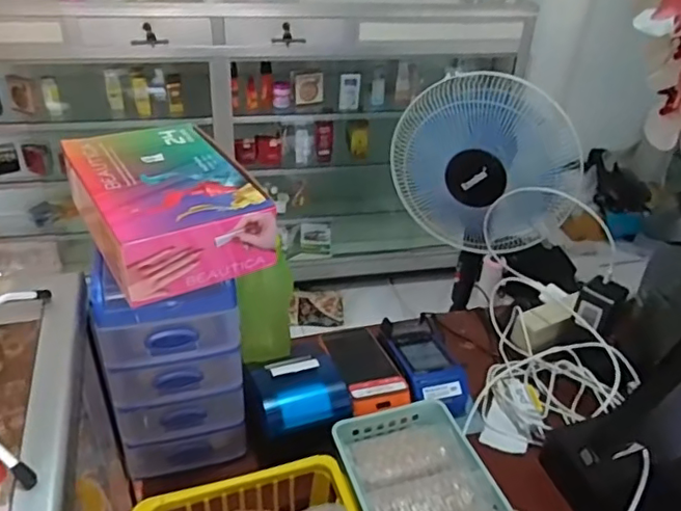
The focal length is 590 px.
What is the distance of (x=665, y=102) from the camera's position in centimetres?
72.0

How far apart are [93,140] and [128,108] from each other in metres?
1.17

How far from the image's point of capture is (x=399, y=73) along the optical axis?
1.84 m

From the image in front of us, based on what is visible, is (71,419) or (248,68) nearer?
(71,419)

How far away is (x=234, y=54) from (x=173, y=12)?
0.19m

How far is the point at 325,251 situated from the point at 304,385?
1427 mm

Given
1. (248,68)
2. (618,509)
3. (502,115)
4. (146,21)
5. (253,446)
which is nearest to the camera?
(618,509)

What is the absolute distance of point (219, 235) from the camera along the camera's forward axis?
511 millimetres

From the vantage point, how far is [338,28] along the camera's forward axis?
165.5cm

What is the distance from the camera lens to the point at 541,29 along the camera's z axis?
94.67 inches

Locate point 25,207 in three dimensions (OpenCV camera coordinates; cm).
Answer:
(-94.2, -14.4, 176.1)

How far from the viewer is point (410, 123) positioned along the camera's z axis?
50.61 inches

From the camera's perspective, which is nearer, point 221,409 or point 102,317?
point 102,317

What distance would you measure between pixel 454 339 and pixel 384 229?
1443 millimetres

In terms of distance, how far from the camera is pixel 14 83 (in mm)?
1597

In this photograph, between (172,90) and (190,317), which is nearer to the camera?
(190,317)

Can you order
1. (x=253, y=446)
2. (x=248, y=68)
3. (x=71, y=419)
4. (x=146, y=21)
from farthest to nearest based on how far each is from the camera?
(x=248, y=68), (x=146, y=21), (x=253, y=446), (x=71, y=419)

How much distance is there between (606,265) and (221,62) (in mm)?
1578

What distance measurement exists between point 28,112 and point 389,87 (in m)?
1.06

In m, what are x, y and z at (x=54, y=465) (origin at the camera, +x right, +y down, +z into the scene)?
(-0.193, 0.142, 0.398)

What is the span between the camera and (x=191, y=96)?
1.70 meters

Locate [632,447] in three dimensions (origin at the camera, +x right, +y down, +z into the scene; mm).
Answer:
(274, 179, 552)

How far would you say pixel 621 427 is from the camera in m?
0.58
